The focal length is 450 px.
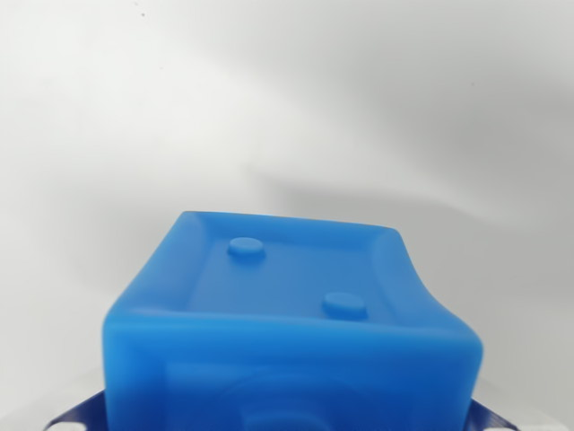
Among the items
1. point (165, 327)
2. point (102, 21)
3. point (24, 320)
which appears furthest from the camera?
point (24, 320)

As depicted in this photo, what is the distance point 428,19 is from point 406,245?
75mm

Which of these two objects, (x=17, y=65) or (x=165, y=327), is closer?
(x=165, y=327)

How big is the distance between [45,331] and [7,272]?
26 mm

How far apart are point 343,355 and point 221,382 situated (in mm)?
19

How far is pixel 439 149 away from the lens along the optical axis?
0.509 ft

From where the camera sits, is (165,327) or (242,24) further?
(242,24)

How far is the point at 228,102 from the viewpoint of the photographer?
5.95 inches

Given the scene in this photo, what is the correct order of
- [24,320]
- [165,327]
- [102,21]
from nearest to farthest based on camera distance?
1. [165,327]
2. [102,21]
3. [24,320]

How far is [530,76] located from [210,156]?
4.28 inches

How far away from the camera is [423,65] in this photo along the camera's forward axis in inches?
5.82

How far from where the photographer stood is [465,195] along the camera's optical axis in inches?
6.28

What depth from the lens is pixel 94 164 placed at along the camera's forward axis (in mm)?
157

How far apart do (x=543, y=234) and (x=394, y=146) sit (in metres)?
0.063

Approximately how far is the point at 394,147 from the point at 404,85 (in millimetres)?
20

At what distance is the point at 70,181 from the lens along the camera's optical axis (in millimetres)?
159

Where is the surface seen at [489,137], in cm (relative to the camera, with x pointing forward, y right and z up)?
(15.4, 6.6, 2.7)

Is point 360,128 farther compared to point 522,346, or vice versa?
point 522,346

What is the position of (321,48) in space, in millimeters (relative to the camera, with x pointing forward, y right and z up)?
(147, 9, 54)

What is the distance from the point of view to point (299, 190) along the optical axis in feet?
0.522

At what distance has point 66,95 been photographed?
0.495ft

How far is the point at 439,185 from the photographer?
0.520ft

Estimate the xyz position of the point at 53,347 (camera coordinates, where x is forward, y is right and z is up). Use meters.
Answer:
(0.177, -0.093, -0.051)
